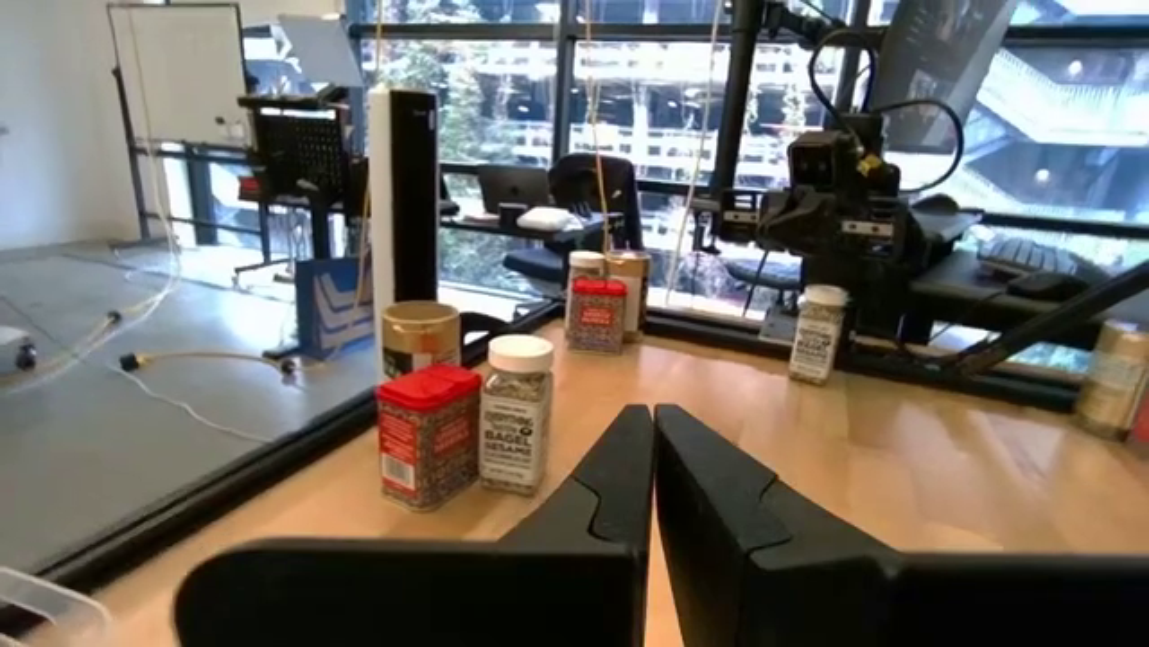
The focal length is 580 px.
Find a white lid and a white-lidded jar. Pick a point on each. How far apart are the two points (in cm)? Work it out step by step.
White lid: at (521, 353), depth ~ 39.1 cm
White-lidded jar: at (823, 302), depth ~ 64.6 cm
Gap in the image plane ~ 31.3 cm
Depth gap = 64.6 - 39.1 = 25.5 cm
Distance = sqrt(gap in the image plane**2 + depth gap**2) = sqrt(31.3**2 + 25.5**2) = 40.4 cm
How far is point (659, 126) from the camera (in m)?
3.291
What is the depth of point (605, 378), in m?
0.635
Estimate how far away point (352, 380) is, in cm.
271.2
